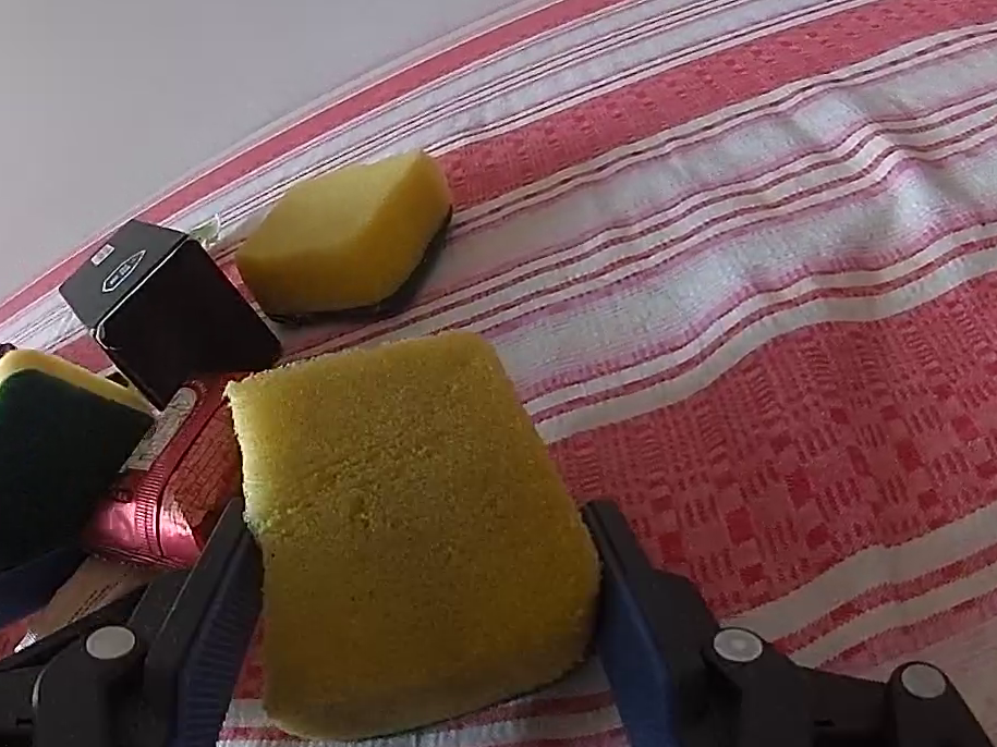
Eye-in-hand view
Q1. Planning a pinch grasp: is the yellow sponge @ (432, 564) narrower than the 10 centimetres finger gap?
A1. Yes.

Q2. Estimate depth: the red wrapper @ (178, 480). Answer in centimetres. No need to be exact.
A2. It's about 16 centimetres away.

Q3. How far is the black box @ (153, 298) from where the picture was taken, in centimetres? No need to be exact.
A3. About 20 centimetres.

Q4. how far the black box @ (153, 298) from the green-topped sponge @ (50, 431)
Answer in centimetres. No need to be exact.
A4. About 5 centimetres.

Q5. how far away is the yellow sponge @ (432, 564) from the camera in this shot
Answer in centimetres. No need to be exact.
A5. 10 centimetres.

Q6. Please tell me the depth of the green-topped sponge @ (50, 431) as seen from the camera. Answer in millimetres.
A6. 167 millimetres or so.

